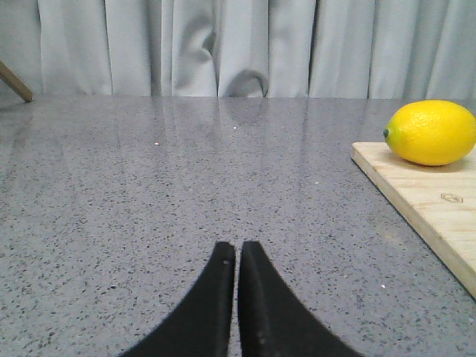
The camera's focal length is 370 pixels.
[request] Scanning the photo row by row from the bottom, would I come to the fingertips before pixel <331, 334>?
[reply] no
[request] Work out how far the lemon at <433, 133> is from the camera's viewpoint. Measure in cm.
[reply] about 34.0 centimetres
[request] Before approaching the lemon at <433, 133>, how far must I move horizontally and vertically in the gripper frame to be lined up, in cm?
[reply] 18.2 centimetres to the right, 2.1 centimetres down
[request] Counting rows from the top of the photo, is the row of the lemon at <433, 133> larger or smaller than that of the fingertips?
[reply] smaller
